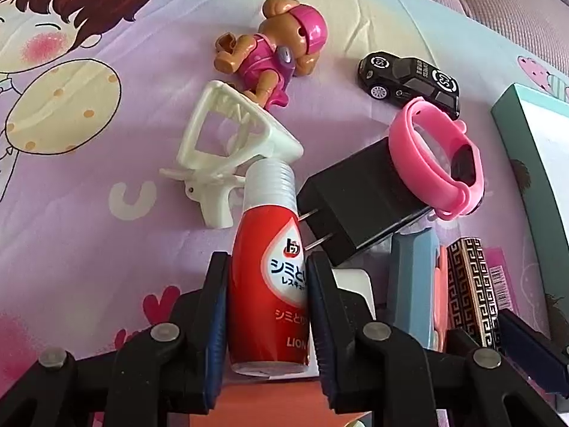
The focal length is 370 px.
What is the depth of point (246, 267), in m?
0.106
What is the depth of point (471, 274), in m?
0.148
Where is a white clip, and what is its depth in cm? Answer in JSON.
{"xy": [211, 176], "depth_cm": 13.1}
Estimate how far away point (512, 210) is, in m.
0.197
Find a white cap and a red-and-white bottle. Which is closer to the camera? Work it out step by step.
White cap: pixel (271, 185), depth ≈ 12.5 cm
Red-and-white bottle: pixel (267, 326), depth ≈ 9.4 cm
Compare the depths: 9.4 < 12.5
Closer to the camera: red-and-white bottle
